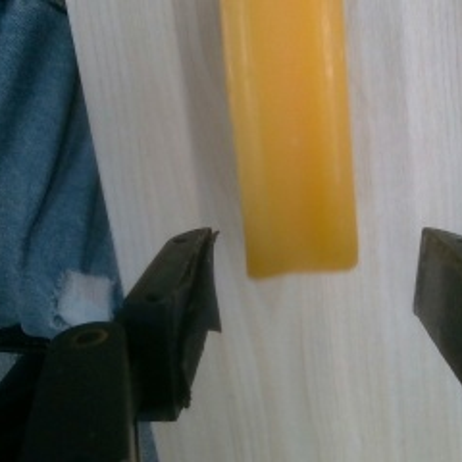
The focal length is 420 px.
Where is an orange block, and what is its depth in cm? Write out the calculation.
Pixel: (295, 135)
Edges: (233, 140), (349, 132)
Size in the image = √((349 - 233)² + (140 - 132)²) = 116 px
Real size ≈ 3.5 cm
Distance from the camera = focal length × real size / size in the image = 420 × 3.5 / 116 = 12.7 cm
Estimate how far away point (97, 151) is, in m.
0.169
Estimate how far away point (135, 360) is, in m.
0.069
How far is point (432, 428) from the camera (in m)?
0.196
